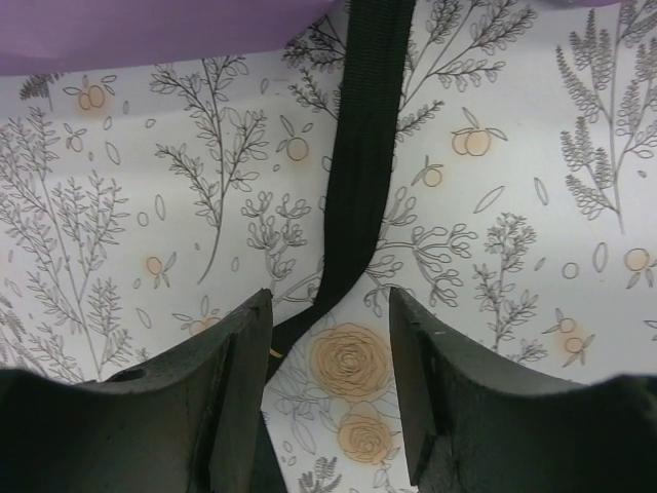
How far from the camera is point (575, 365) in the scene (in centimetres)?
16.3

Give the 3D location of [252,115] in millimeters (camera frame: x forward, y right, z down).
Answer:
(163, -34, -54)

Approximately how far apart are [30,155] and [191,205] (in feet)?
0.279

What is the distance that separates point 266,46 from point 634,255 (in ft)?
0.522

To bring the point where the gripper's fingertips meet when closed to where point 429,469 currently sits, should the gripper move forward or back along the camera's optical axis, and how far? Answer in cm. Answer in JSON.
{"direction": "back", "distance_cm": 6.2}

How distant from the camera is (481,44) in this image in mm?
140

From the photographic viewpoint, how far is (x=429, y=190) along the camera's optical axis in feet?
0.514

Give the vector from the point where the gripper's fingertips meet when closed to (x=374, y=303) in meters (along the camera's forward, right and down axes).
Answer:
(0.024, 0.019, 0.004)

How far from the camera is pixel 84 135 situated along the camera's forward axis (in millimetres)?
180

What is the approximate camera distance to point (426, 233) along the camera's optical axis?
0.529 feet

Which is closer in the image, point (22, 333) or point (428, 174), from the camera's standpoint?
point (428, 174)

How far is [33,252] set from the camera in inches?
7.98

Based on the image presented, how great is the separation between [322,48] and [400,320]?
10.5 cm

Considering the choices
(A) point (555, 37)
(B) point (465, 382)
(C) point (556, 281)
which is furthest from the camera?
(C) point (556, 281)

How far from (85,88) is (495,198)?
7.05 inches

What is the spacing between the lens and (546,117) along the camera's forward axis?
142 millimetres

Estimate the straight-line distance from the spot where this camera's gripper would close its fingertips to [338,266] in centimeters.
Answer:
2.5

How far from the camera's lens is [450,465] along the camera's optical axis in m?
0.072

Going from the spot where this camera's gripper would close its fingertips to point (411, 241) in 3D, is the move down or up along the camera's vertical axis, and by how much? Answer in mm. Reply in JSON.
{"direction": "up", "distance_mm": 22}

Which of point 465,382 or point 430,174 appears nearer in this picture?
point 465,382

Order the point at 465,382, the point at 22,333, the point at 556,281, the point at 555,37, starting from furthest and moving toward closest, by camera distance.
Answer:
the point at 22,333, the point at 556,281, the point at 555,37, the point at 465,382

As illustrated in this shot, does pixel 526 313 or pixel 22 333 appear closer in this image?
pixel 526 313

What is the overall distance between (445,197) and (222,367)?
108 millimetres

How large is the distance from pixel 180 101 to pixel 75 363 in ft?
0.503

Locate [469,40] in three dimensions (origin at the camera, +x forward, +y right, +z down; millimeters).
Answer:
(141, 48, -73)

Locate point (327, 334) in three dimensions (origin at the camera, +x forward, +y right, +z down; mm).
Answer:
(181, -3, 39)

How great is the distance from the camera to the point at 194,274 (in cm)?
18.7
